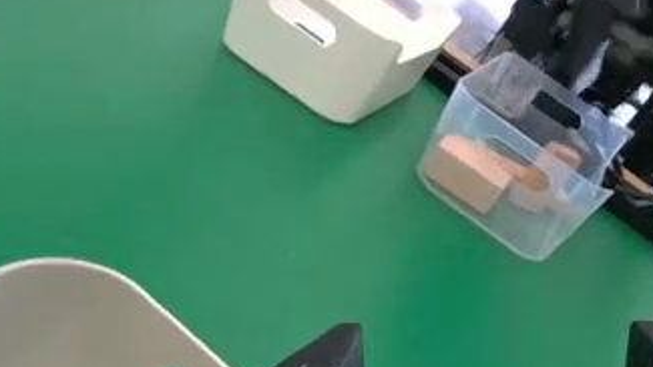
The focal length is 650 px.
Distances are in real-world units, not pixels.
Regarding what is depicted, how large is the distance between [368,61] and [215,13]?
16.8cm

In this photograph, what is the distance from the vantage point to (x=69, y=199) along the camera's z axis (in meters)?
0.336

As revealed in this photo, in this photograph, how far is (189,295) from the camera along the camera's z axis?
1.042 feet

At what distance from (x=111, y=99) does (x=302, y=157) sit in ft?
0.404

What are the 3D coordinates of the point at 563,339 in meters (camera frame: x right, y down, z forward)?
(0.163, 0.108, 0.424)

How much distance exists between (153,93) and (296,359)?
1.242ft

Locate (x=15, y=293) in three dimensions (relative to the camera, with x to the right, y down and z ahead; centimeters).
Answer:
(-8.1, 3.0, 18.3)

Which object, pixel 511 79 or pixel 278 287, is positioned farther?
pixel 511 79

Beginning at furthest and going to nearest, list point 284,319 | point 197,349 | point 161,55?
point 161,55 > point 284,319 > point 197,349

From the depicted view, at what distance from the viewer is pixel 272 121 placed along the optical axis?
0.482 meters

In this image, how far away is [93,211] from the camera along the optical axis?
1.102ft

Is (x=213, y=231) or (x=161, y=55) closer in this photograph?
(x=213, y=231)

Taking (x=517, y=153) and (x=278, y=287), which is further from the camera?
(x=517, y=153)

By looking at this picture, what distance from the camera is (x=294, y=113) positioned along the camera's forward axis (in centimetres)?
50.9

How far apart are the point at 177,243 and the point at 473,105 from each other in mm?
223

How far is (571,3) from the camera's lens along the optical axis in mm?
493

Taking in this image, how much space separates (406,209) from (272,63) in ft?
0.495

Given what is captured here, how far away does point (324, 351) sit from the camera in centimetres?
9.3

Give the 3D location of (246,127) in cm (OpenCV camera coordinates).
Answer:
(-5.2, -3.7, 46.1)

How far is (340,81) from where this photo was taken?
1.619 feet

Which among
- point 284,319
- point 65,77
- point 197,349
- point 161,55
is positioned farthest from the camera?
point 161,55

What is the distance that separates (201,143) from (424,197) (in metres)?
0.172

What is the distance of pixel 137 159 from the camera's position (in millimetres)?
383
